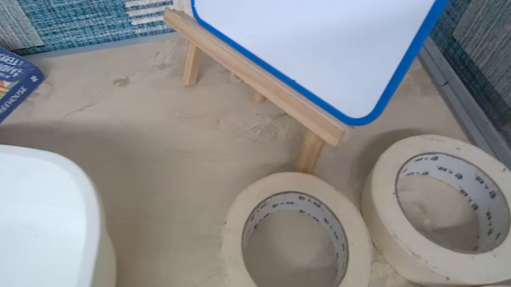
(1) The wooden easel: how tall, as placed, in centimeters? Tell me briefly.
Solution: It stands 9.0 cm high.
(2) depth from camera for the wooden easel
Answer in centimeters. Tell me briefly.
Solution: About 22.5 cm.
